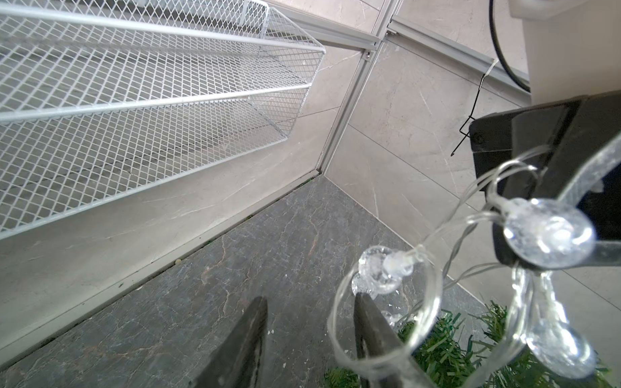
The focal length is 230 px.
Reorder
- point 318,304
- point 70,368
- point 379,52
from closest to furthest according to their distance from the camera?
1. point 70,368
2. point 318,304
3. point 379,52

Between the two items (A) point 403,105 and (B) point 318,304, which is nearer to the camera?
(B) point 318,304

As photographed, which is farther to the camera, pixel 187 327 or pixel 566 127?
pixel 187 327

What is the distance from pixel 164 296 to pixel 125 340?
0.229 feet

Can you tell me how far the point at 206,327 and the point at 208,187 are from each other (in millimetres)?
231

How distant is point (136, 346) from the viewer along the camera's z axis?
1.144 ft

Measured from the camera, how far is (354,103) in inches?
27.87

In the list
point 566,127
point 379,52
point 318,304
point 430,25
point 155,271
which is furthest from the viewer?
point 379,52

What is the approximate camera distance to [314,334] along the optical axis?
446 millimetres

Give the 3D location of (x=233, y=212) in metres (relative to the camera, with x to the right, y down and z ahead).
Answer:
(-0.193, 0.041, 0.566)

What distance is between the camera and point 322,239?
2.022 feet

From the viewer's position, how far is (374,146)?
28.92 inches

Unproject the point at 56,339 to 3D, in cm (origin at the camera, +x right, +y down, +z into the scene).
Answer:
(-35.6, 19.0, 32.7)

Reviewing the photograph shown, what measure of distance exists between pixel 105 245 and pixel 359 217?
603mm

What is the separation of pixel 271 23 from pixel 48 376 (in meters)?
0.516

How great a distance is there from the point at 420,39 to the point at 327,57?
0.248m

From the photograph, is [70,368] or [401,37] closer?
[70,368]

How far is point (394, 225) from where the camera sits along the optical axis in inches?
31.43

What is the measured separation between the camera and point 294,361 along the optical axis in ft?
1.332

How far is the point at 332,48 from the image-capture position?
49.1cm

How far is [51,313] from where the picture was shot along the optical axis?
1.113ft

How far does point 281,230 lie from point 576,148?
1.801 feet

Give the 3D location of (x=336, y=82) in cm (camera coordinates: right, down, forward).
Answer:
(7.1, -28.4, 59.6)
